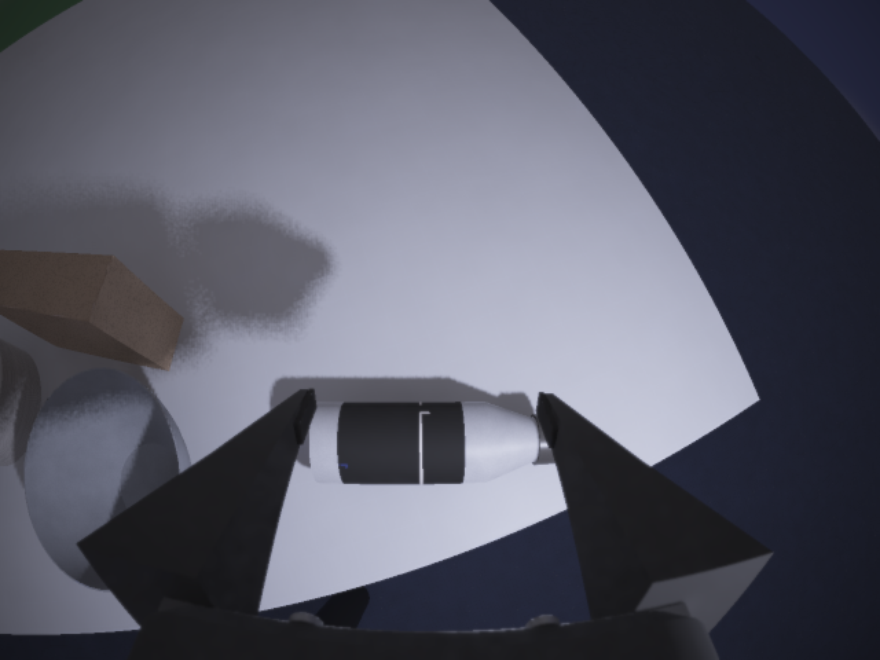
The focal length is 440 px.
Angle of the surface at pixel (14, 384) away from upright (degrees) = 0
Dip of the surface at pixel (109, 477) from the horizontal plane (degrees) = 53
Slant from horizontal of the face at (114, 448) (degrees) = 54
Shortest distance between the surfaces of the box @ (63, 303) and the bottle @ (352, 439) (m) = 0.124
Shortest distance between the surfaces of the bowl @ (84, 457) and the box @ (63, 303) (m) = 0.018
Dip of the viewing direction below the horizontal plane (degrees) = 69
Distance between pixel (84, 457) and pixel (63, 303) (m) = 0.109
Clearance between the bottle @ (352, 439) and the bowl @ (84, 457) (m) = 0.067
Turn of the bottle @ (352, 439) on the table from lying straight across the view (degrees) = 1
